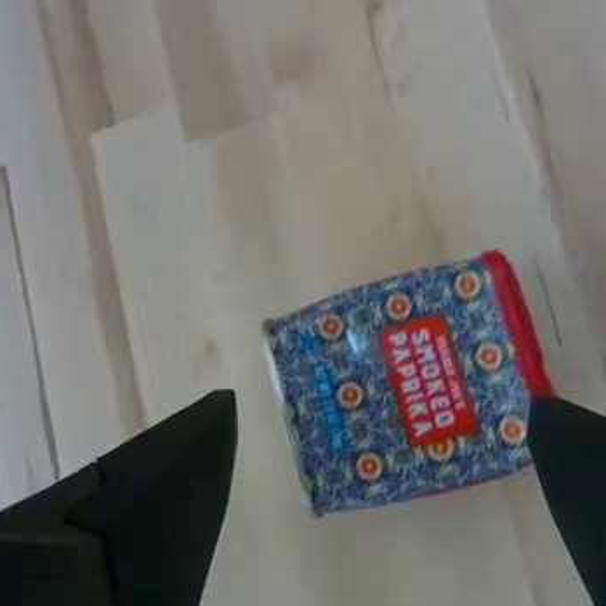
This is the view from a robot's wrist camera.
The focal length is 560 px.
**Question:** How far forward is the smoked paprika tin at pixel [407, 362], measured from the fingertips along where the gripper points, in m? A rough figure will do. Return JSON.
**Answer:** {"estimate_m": 0.06}

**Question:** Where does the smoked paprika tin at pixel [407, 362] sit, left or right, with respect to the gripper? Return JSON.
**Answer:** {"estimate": "right"}

